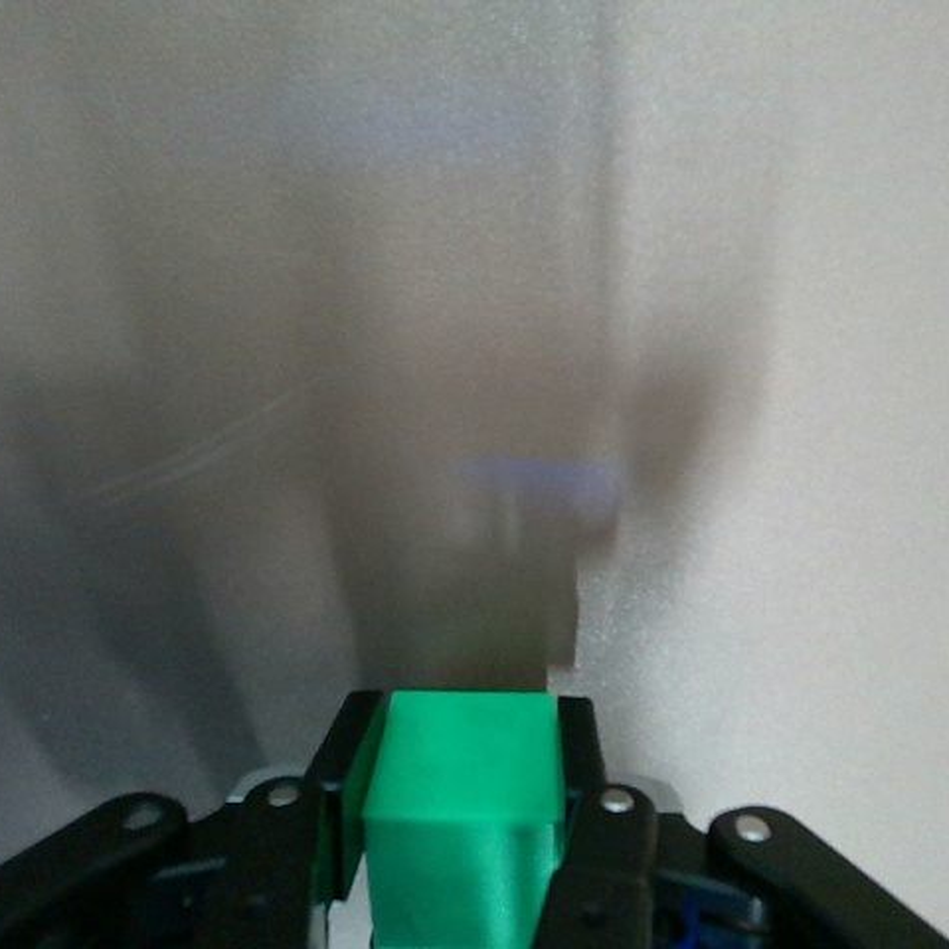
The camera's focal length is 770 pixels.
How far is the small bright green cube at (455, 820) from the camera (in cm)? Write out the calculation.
Actual size: about 3.1 cm
Endpoints: (364, 820), (562, 820)
Size in pixels = 562 - 364 = 198 px
Depth = focal length * actual size / size in pixels = 770 * 3.1 / 198 = 12.1 cm
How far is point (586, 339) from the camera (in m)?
0.139
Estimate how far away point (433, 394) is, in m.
0.144
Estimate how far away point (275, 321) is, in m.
0.139
